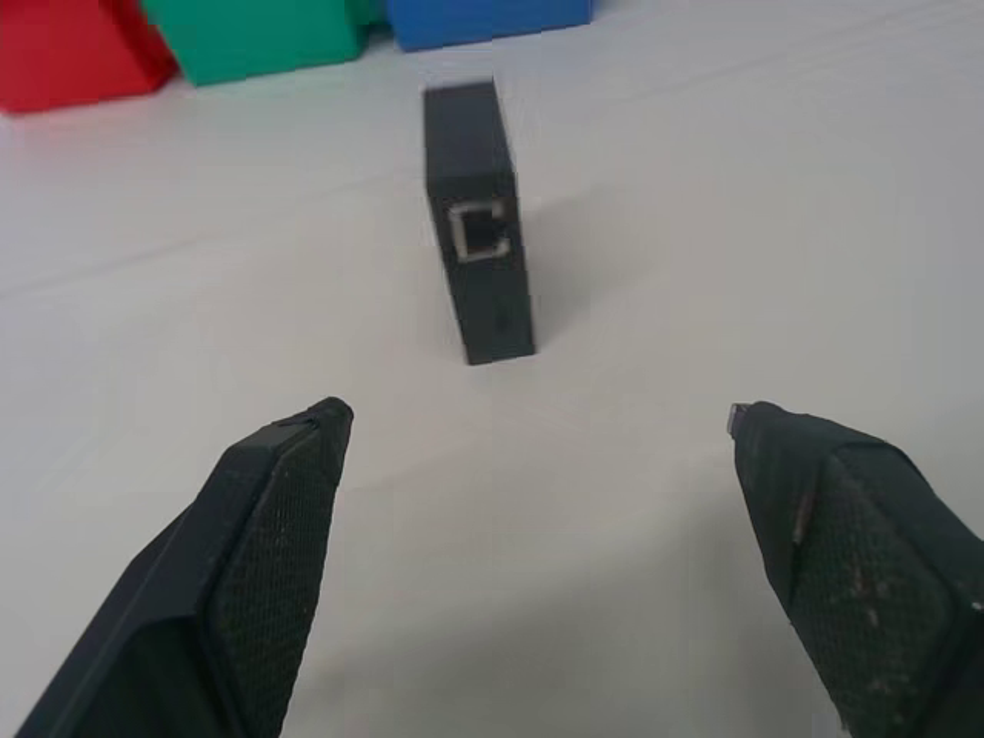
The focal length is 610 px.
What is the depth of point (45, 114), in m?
0.360
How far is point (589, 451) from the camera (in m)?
0.133
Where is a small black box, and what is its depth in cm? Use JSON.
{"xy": [469, 162], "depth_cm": 13.0}
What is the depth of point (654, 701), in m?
0.083
